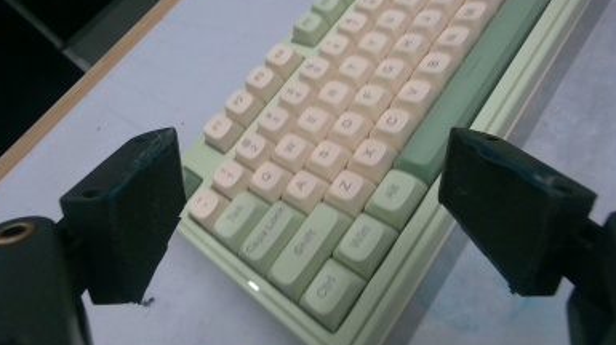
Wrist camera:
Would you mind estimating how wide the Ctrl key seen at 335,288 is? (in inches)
0.7 in
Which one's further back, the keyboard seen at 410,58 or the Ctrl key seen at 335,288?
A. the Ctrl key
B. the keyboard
B
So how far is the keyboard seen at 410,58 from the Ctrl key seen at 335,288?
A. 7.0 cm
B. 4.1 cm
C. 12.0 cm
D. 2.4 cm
C
